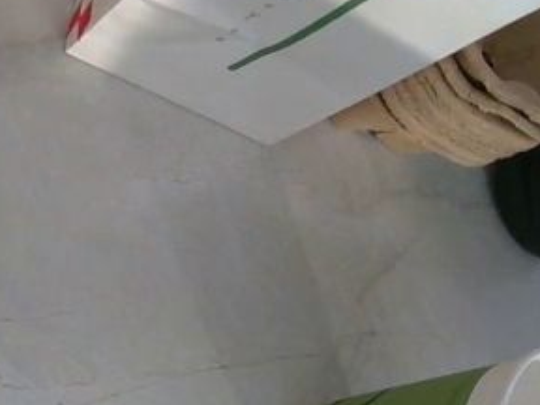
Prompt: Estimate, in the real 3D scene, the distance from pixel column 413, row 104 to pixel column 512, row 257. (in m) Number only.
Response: 0.175

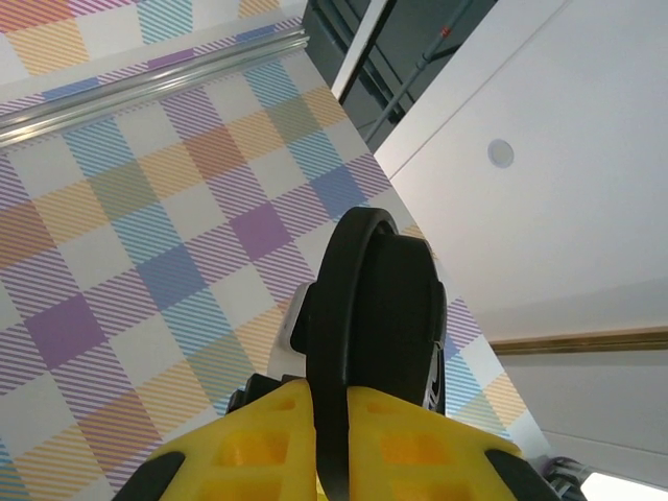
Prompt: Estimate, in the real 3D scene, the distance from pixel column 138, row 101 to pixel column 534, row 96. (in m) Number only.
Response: 1.386

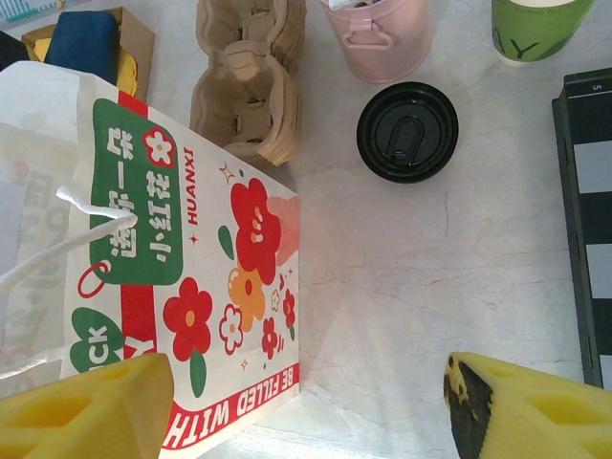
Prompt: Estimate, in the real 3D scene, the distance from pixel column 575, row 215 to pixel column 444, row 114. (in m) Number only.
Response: 0.133

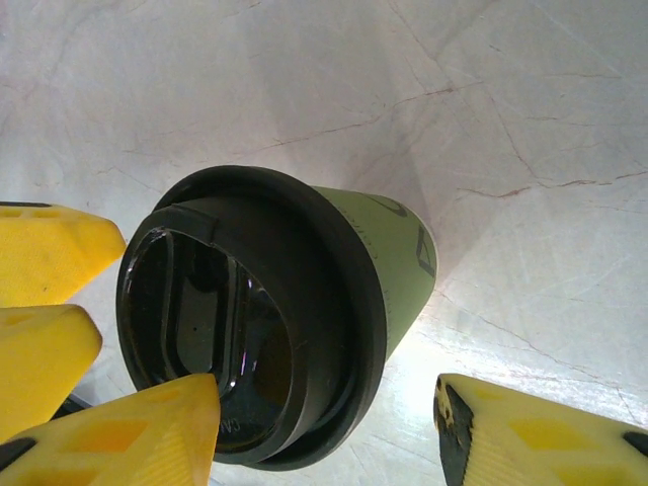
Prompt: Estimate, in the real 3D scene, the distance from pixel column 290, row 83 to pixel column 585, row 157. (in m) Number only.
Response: 0.149

